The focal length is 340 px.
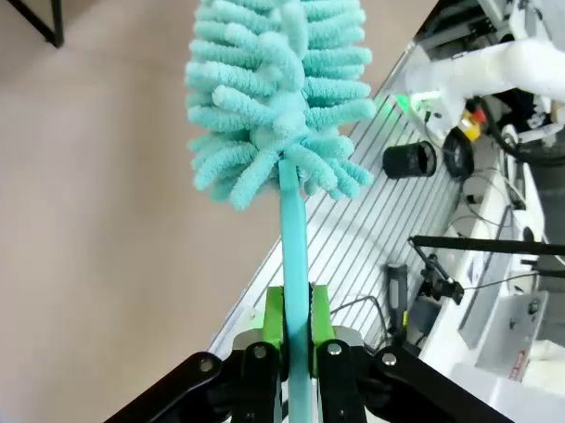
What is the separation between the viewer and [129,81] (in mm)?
350

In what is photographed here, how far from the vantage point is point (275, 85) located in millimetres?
106

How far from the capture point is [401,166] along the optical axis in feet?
2.446

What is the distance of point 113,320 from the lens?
13.50 inches

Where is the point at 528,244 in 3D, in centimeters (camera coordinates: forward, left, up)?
(44.7, -40.2, -5.2)

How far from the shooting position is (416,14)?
2.083 feet

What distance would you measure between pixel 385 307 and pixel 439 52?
2.312 meters

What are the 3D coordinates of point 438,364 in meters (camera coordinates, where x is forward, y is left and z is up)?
(0.728, -0.394, -0.384)

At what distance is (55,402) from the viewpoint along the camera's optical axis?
0.967ft

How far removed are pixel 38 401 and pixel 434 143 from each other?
3.351 feet

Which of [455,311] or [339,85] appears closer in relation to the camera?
[339,85]

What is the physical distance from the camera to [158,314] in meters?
0.371

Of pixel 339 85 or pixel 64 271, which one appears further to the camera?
pixel 64 271

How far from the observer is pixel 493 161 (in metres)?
0.926

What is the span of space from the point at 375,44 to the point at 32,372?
732 mm

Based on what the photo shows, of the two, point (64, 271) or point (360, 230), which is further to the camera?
point (360, 230)

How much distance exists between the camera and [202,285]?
0.400 m

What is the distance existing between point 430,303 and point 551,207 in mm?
2424

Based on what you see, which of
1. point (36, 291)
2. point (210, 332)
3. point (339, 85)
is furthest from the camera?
point (210, 332)

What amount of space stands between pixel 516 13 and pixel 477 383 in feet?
6.792

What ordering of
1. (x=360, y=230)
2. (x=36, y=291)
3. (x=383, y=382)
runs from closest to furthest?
(x=383, y=382) < (x=36, y=291) < (x=360, y=230)

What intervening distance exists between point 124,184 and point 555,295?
2.584 metres

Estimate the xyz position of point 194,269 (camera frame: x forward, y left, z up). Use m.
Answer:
(0.395, 0.107, -0.070)
